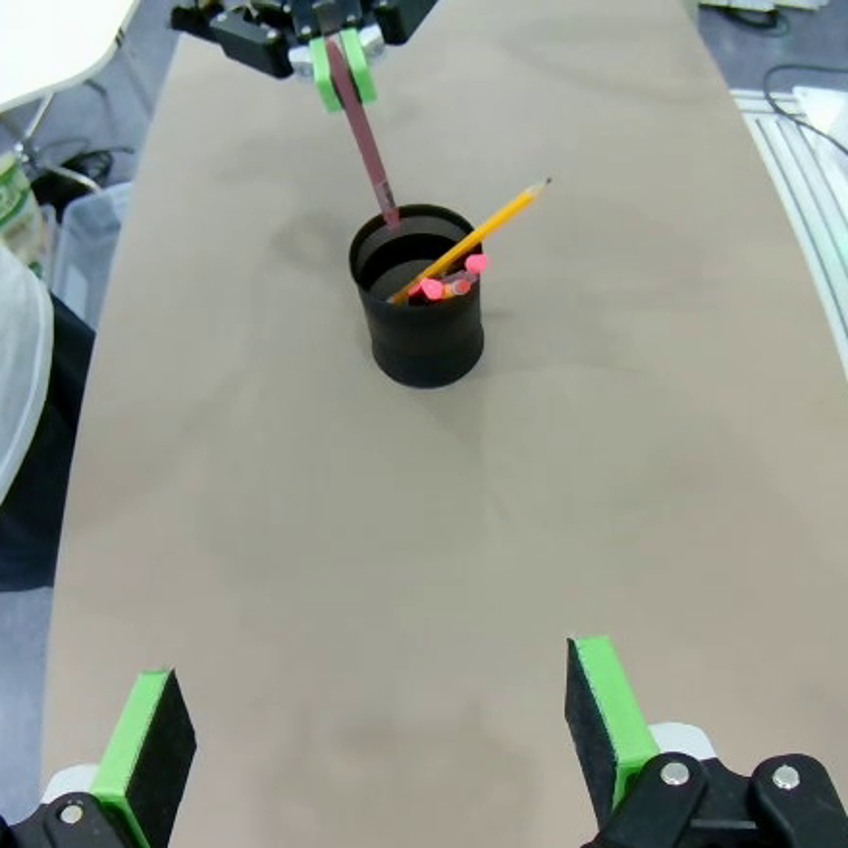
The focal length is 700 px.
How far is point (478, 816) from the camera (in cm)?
38.6
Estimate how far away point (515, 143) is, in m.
0.567
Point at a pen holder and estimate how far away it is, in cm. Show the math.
Position in the image: (424, 345)
Edges: (404, 207), (434, 385)
Size in pixels = √((434 - 404)² + (385 - 207)²) = 181 px
Physical size ≈ 12.5 cm
Depth = focal length · physical size / size in pixels = 700 · 12.5 / 181 = 48.3 cm
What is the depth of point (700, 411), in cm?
45.3
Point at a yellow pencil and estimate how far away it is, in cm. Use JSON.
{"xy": [471, 241], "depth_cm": 37.5}
